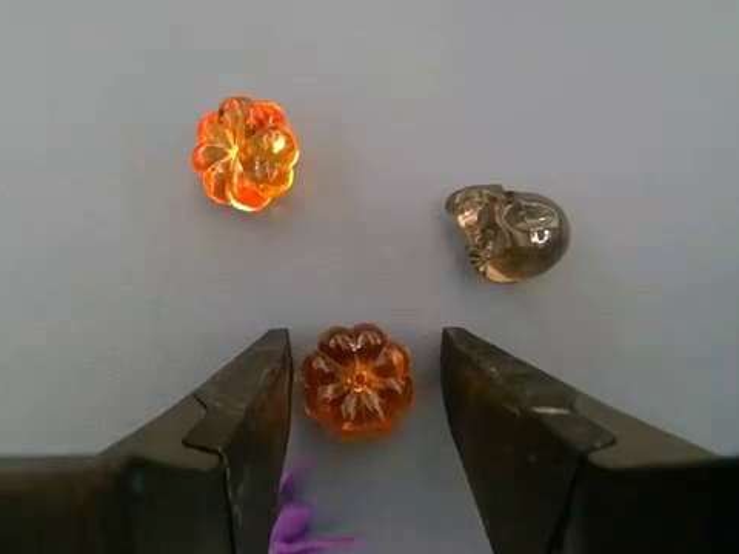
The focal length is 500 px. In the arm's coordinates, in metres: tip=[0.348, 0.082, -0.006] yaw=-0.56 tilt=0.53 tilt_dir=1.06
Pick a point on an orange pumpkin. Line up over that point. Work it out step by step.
Orange pumpkin: pixel (357, 379)
Where the gripper would land: (361, 360)
Offset right in the image: about -0.001 m
Offset up in the image: about -0.004 m
Image right, in the arm's axes = (cos(yaw), sin(yaw)) = (cos(-0.56), sin(-0.56)) = (0.847, -0.531)
Image up, in the arm's axes = (-sin(yaw), cos(yaw)) = (0.531, 0.847)
Move = offset right * image right + offset up * image up = -0.001 * (0.847, -0.531) + (-0.004) * (0.531, 0.847) = (-0.003, -0.003) m
Goal = tip + move = (0.348, 0.082) + (-0.003, -0.003) = (0.345, 0.079) m
Distance to move = sqrt((-0.003)^2 + (-0.003)^2) = 0.004 m
Lined up to begin with (within 0.02 m)? 0.004 < 0.02, so yes
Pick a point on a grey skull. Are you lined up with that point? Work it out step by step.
Grey skull: pixel (508, 233)
Where the gripper would land: (361, 360)
Offset right in the image: about 0.029 m
Offset up in the image: about 0.025 m
Image right, in the arm's axes = (cos(yaw), sin(yaw)) = (cos(-0.56), sin(-0.56)) = (0.847, -0.531)
Image up, in the arm's axes = (-sin(yaw), cos(yaw)) = (0.531, 0.847)
Move = offset right * image right + offset up * image up = 0.029 * (0.847, -0.531) + 0.025 * (0.531, 0.847) = (0.038, 0.006) m
Goal = tip + move = (0.348, 0.082) + (0.038, 0.006) = (0.386, 0.088) m
Distance to move = sqrt(0.038^2 + 0.006^2) = 0.038 m
Lined up (within 0.02 m)? 0.038 >= 0.02, so no
